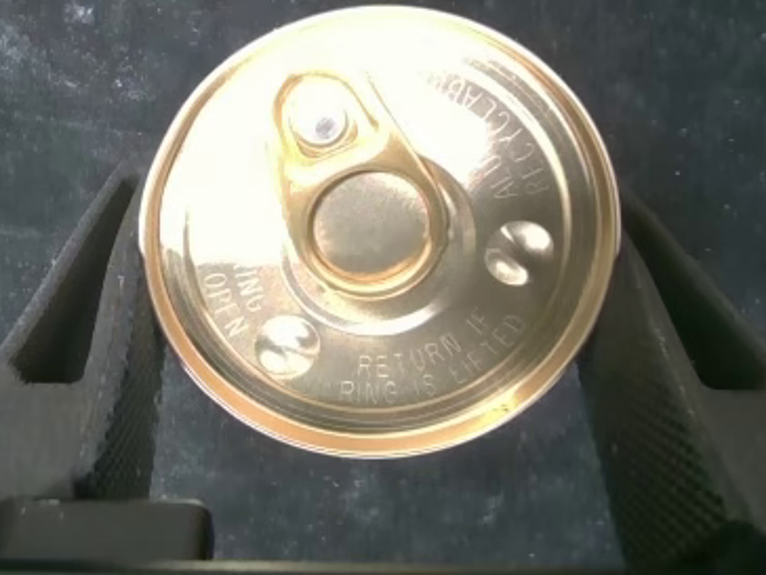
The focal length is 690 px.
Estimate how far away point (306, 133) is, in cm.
9.5
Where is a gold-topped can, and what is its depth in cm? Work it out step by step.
Position in the image: (379, 236)
Opposite edges: (170, 127), (586, 335)
Size in pixels = √((586 − 170)² + (335 − 127)²) = 465 px
True size ≈ 6.8 cm
Depth = focal length × true size / size in pixels = 690 × 6.8 / 465 = 10.1 cm
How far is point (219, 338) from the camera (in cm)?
10.1
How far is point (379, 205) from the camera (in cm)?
9.7
